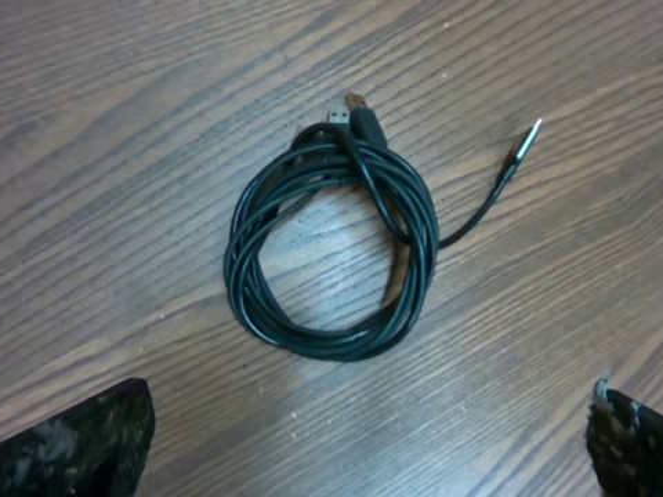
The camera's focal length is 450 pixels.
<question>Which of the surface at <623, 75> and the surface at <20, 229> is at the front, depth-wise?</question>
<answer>The surface at <20, 229></answer>
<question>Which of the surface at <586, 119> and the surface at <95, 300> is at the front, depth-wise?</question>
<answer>The surface at <95, 300></answer>
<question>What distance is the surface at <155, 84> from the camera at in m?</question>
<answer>0.261 m</answer>
